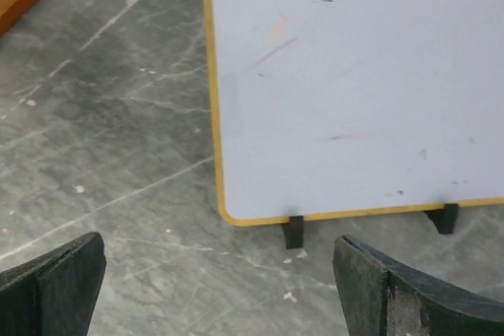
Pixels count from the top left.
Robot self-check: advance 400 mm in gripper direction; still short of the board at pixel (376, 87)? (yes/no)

no

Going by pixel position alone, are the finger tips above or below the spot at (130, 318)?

above

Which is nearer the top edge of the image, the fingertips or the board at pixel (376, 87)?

the board at pixel (376, 87)

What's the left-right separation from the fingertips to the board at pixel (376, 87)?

4.8 in right

